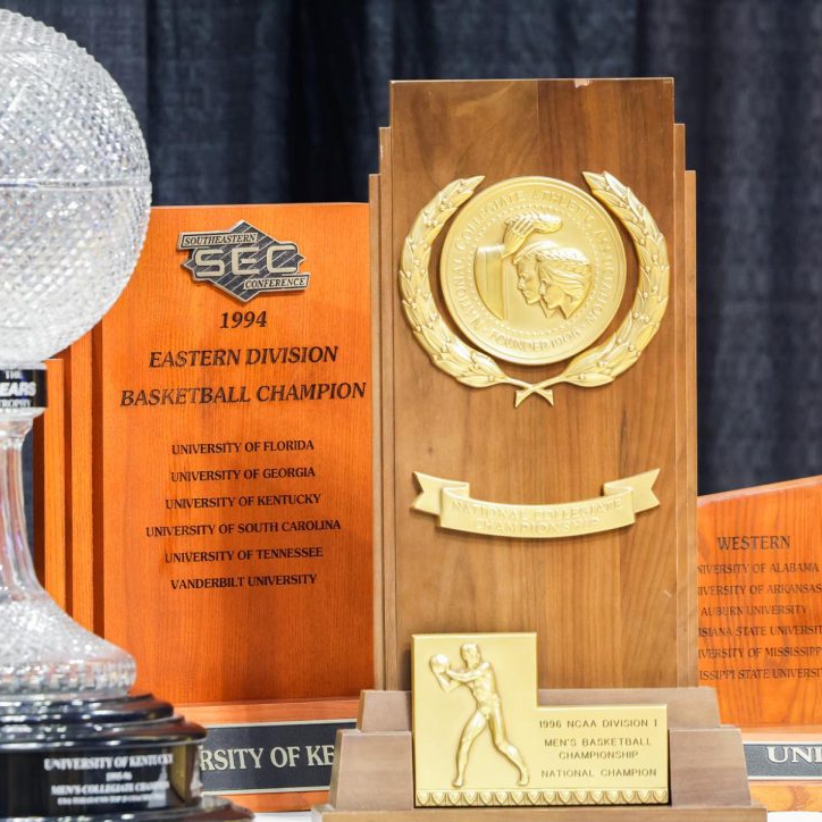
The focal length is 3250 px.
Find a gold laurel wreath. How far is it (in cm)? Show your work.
Location: (581, 363)
Endpoints: (401, 301), (668, 293)
Span in the image = √((668 − 401)² + (301 − 293)²) = 267 px
Physical span ≈ 19.3 cm
Depth = focal length × physical span / span in the image = 3250 × 19.3 / 267 = 234.9 cm
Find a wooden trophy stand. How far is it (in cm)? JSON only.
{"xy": [537, 434], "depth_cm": 235.5}
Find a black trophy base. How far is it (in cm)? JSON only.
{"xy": [10, 783], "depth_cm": 217.5}
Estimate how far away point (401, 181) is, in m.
2.35
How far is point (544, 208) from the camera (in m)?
2.34
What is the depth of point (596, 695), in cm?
234.1
